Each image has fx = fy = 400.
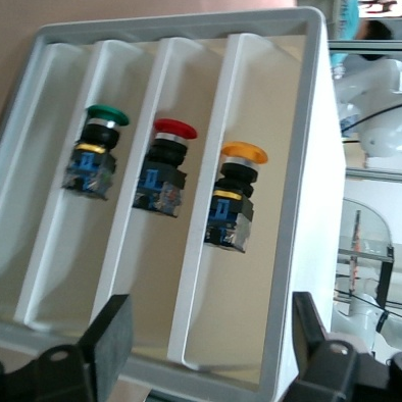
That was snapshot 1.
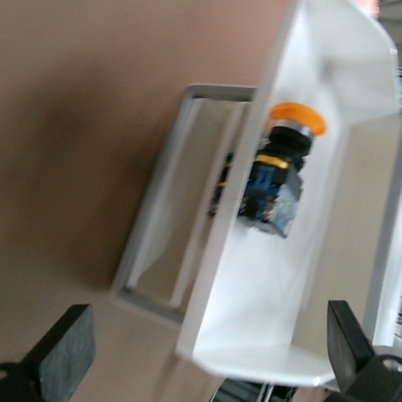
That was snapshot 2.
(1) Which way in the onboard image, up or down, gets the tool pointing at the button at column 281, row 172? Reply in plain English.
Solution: Up.
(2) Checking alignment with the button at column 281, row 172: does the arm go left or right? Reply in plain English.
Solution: For the button at column 281, row 172, it's right.
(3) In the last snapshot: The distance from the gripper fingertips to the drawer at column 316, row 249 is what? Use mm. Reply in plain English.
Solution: approx 253 millimetres
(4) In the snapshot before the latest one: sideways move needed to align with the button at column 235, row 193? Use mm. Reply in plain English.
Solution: Roughly 8 millimetres right for the button at column 235, row 193.
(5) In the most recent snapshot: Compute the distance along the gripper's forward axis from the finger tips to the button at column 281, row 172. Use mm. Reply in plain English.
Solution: Close to 140 millimetres.
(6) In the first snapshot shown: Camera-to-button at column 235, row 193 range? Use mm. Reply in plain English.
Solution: The camera is 284 millimetres from the button at column 235, row 193.
